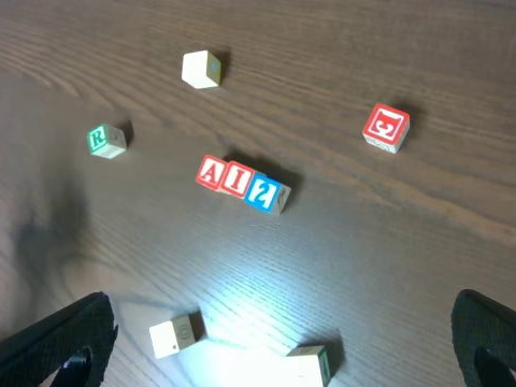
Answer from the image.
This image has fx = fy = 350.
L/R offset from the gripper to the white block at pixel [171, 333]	Left 107 mm
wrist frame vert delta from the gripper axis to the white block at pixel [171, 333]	Down 202 mm
